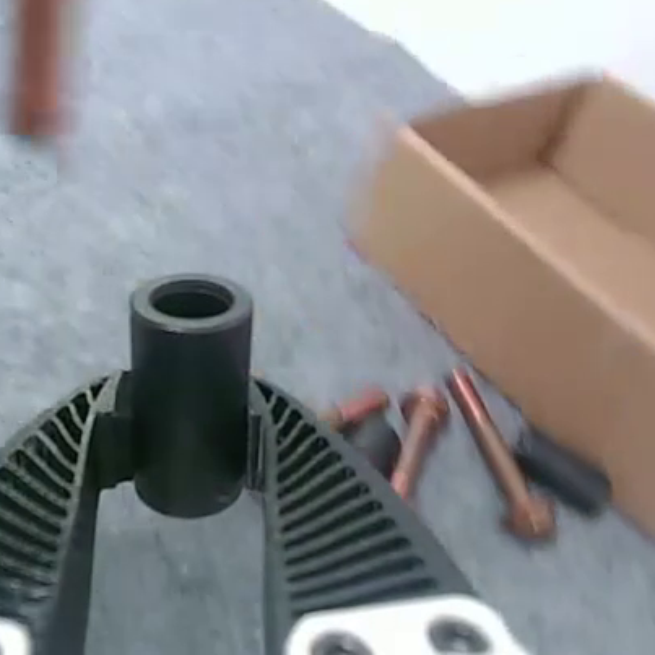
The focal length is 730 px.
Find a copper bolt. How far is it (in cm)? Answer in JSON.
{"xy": [529, 517], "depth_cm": 26.6}
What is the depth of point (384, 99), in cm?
48.1
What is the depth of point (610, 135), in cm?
43.6
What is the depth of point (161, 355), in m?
0.108
